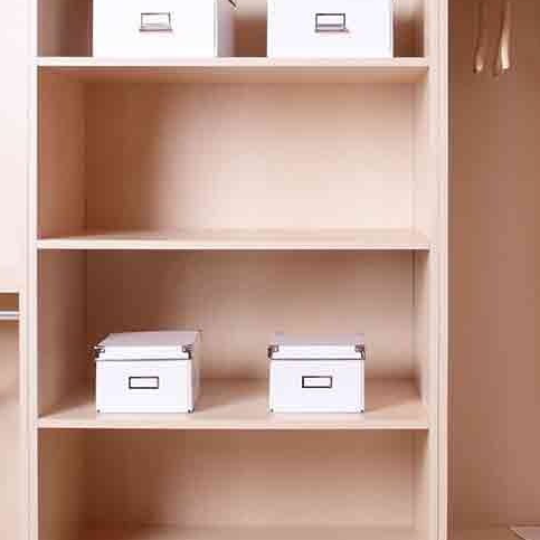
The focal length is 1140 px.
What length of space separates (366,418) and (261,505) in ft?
1.86

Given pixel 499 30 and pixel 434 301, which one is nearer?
pixel 434 301

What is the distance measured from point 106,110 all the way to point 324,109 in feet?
1.82

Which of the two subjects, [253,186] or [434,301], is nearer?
[434,301]

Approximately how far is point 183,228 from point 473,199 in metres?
0.74

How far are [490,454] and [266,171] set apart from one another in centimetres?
93

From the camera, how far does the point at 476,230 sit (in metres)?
2.91

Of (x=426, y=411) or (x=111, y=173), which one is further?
(x=111, y=173)

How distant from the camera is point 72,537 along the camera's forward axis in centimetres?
278

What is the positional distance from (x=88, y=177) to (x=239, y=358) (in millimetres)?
603

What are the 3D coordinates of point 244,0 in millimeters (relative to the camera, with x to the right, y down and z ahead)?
(-64, -679, 2896)

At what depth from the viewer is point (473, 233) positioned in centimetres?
291

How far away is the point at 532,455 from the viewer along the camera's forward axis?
292 centimetres

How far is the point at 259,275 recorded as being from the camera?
9.63ft

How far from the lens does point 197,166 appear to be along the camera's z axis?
9.58 ft

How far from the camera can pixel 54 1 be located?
8.46 feet

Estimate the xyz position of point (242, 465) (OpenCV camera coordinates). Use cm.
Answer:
(-7, 50, 294)

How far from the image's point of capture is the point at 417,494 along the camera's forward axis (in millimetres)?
2776

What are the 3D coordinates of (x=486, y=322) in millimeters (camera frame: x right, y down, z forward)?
(557, 135, 2913)

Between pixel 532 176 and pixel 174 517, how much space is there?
1.27m

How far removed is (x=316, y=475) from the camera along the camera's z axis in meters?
2.93
